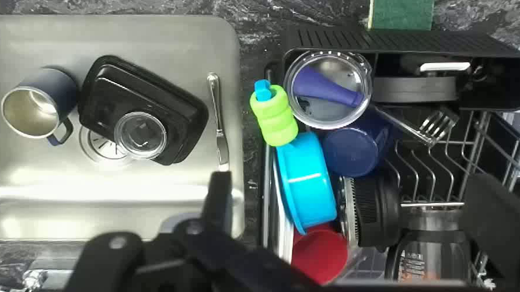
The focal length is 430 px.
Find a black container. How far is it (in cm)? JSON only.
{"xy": [125, 90], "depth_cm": 71.3}
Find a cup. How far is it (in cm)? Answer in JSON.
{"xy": [39, 102], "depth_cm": 73.2}
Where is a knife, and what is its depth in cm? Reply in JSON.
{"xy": [213, 80], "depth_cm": 75.2}
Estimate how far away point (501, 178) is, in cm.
52.9
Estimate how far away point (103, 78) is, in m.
0.71
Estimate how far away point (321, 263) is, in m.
0.53
